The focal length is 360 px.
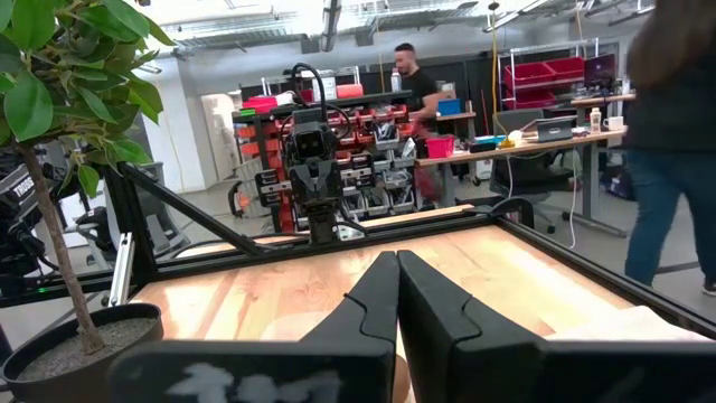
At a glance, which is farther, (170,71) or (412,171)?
(170,71)

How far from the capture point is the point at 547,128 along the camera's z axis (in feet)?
8.411

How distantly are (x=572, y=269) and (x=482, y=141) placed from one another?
2174mm

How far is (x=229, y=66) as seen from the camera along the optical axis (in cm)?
496.0

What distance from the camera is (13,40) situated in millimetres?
214

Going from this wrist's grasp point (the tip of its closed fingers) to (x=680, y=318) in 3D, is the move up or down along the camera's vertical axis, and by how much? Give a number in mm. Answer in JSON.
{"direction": "down", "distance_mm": 101}

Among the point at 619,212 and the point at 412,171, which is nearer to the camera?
the point at 412,171

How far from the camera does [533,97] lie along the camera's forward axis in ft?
12.562

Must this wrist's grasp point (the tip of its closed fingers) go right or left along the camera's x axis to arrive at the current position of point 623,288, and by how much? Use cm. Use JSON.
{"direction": "right", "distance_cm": 31.7}

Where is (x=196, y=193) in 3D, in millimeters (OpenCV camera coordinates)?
(-2259, -139, 4966)

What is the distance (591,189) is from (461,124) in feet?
4.550

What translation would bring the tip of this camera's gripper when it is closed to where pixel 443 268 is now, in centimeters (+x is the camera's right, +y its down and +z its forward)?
(12.8, 8.9, 49.1)

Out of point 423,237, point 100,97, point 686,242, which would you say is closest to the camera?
point 100,97

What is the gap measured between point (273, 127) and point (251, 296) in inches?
85.66

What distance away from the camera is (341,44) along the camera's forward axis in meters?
4.881

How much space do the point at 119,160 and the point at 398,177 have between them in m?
2.089

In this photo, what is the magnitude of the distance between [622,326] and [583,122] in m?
3.134

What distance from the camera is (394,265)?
3.60 inches

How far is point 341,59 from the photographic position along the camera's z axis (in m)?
4.903

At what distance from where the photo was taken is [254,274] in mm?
688

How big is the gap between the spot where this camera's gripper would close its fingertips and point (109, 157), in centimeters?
29.4

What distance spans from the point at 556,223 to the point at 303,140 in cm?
309.1

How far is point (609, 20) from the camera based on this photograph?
4557 mm

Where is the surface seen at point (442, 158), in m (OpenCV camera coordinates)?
(0.548, -0.299, 2.415)

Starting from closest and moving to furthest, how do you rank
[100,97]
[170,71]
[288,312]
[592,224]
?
[100,97] → [288,312] → [592,224] → [170,71]

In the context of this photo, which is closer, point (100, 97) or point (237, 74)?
point (100, 97)

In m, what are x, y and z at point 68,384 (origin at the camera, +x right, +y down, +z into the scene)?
(-0.231, 0.144, 0.284)
